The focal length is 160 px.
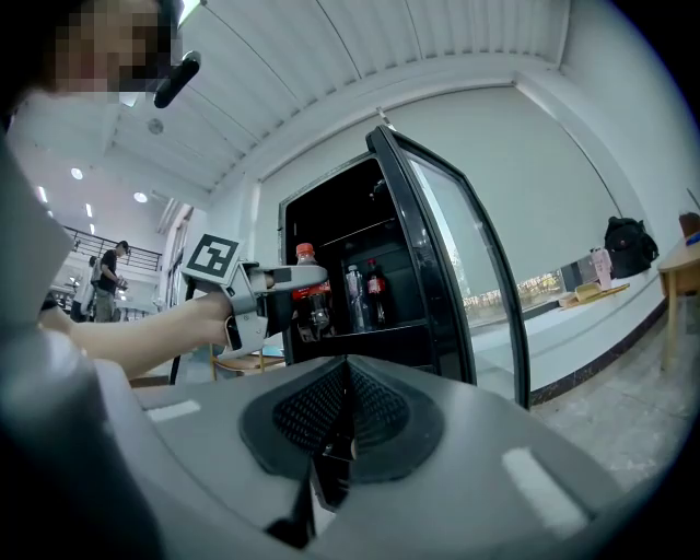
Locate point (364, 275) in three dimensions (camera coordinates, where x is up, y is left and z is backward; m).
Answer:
(-0.001, -0.065, -0.667)

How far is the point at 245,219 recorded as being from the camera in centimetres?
182.2

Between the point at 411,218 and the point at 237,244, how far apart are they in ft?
0.893

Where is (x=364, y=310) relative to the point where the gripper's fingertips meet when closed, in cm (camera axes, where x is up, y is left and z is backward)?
(-7.8, -6.7, -49.8)

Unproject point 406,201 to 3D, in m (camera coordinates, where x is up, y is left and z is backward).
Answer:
(0.136, -0.108, -0.285)

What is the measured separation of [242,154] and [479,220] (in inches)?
117.53

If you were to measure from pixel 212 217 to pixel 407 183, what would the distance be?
319.2 cm

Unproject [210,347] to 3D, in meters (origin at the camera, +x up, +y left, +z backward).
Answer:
(-0.630, 1.197, -1.120)

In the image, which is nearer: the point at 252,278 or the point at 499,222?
the point at 252,278

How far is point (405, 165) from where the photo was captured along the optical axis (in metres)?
0.296

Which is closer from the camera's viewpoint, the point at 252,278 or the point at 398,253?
the point at 252,278

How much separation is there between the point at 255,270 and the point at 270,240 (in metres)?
1.705

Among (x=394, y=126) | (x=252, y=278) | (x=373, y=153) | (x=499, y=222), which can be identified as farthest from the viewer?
(x=394, y=126)

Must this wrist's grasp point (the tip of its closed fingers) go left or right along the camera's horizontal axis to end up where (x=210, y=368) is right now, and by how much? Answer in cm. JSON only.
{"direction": "left", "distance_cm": 117.3}

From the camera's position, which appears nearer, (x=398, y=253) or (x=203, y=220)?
(x=398, y=253)

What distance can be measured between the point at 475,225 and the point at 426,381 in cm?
59.1

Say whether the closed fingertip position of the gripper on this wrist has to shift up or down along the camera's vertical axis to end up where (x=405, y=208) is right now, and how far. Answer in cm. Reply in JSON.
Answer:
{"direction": "up", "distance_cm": 17.6}

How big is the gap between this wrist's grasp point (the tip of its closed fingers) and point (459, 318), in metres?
0.195

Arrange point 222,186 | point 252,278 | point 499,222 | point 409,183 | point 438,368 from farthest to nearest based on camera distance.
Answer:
point 222,186, point 499,222, point 409,183, point 438,368, point 252,278

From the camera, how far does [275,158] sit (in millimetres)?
1894

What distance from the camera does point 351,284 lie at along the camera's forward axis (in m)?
0.641

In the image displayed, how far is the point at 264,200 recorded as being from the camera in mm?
1945

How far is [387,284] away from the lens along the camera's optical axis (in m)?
0.654

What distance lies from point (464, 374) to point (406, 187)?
0.331 m

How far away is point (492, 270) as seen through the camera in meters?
0.425

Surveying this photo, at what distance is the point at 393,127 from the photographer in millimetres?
1306

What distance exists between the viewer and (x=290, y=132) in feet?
5.513
